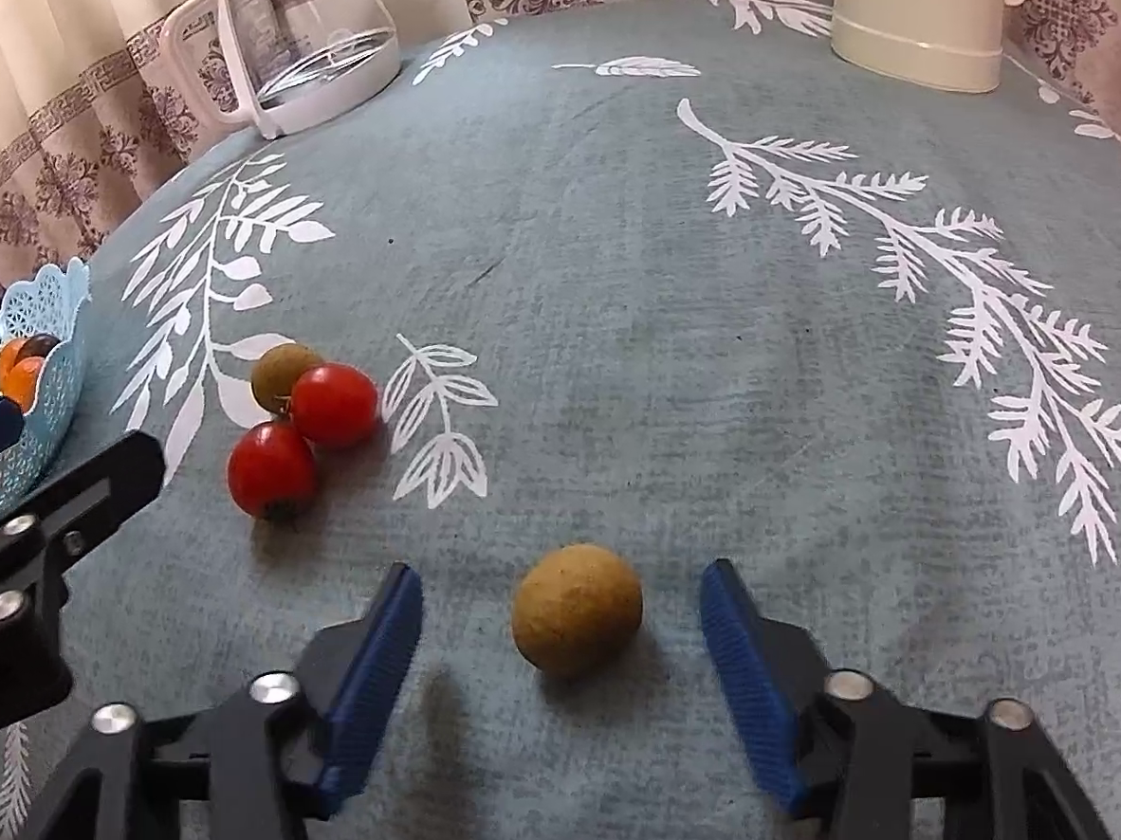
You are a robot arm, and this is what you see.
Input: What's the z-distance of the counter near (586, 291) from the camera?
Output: 19.5 cm
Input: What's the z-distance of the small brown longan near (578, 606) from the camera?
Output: 11.0 cm
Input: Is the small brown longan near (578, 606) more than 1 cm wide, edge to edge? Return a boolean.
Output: true
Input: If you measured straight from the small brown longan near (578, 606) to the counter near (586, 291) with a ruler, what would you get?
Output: 11.7 cm
